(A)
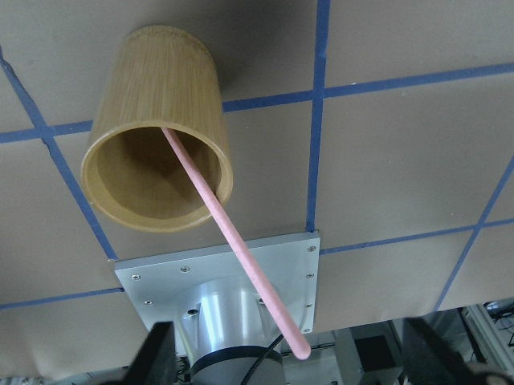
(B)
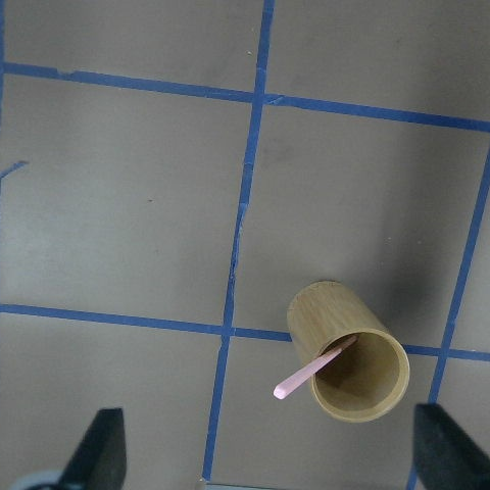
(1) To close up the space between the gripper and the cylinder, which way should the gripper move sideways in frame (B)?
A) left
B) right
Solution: B) right
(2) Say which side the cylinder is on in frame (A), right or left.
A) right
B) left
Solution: B) left
